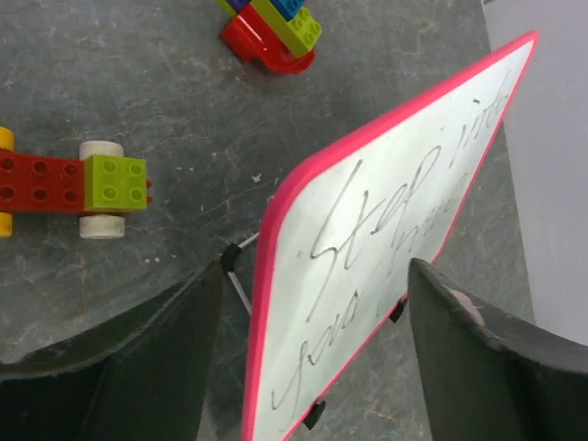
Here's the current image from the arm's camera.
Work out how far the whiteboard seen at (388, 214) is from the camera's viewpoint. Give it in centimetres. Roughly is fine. 27 centimetres
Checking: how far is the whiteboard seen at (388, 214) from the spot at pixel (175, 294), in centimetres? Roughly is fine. 18 centimetres
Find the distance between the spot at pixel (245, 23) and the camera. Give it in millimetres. 382 millimetres
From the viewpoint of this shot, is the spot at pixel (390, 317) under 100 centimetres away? yep
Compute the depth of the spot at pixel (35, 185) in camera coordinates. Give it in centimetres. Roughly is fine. 26 centimetres
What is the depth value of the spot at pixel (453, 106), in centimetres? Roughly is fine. 26 centimetres
